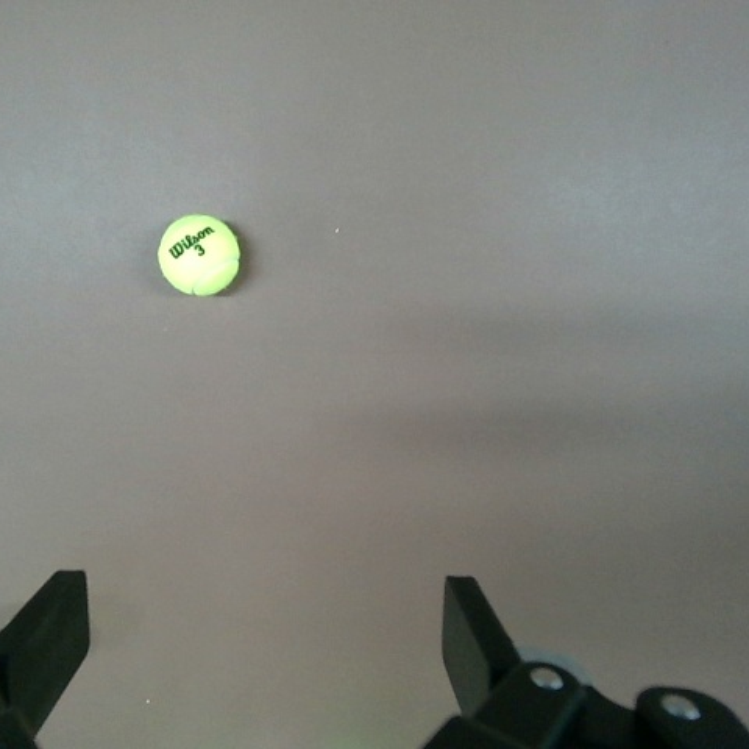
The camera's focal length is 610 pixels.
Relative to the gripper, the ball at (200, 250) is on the left.
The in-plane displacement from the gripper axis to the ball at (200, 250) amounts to 7.6 centimeters to the left and 14.0 centimeters up.
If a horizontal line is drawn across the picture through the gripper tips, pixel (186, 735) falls below it.
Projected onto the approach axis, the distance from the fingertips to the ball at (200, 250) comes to 34.6 centimeters.
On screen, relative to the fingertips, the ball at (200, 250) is higher.
